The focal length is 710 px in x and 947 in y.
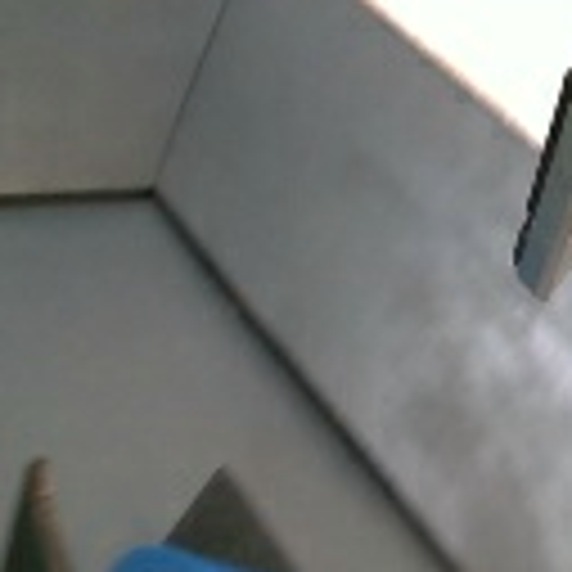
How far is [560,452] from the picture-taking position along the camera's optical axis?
15.47 inches

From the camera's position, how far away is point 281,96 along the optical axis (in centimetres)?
52.0

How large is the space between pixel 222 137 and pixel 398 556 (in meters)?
0.256

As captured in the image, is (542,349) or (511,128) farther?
(511,128)

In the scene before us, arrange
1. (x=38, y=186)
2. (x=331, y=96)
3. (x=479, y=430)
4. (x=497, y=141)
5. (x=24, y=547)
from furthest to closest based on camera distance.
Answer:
(x=331, y=96) → (x=497, y=141) → (x=38, y=186) → (x=479, y=430) → (x=24, y=547)

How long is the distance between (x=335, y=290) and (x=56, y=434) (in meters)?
0.188

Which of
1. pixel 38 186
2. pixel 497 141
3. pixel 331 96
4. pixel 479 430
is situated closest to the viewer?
pixel 479 430

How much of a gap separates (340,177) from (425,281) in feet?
0.276

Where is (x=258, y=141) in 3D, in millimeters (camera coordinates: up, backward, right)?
(79, -509, -19)

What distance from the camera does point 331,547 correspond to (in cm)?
36.4

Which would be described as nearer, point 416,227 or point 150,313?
point 150,313

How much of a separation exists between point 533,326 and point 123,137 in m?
0.288

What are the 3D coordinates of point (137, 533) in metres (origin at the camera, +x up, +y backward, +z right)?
(-0.081, -0.319, -0.064)

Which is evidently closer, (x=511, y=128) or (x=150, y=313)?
(x=150, y=313)

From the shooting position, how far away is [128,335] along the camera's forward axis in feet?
1.331

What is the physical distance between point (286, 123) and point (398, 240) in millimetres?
111

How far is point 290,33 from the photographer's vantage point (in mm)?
539

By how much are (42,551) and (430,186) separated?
32.5 cm

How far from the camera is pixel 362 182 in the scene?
1.578 ft

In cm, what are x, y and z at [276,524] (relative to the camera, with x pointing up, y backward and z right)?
(-8.8, -35.9, -0.4)

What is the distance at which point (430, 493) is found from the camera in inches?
15.65

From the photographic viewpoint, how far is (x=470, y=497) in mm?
393

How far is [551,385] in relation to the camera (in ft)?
1.338
